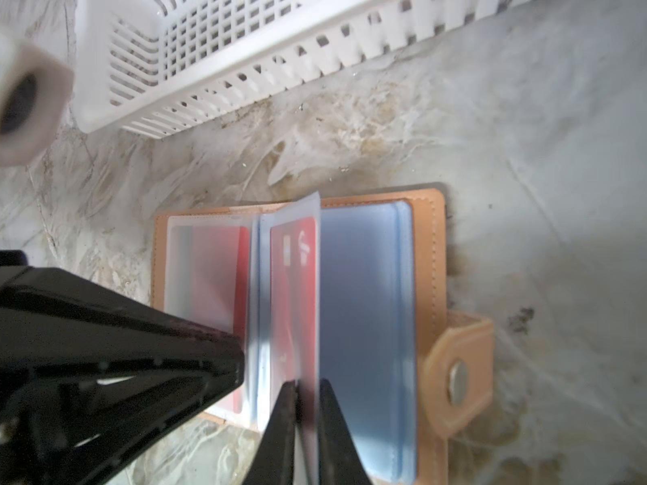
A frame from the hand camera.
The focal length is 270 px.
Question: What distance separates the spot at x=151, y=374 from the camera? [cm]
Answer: Around 8.4 centimetres.

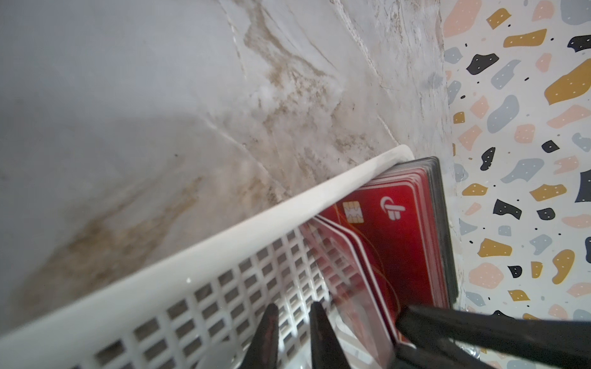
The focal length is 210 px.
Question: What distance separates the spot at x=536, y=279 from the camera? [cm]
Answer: Around 41.0 centimetres.

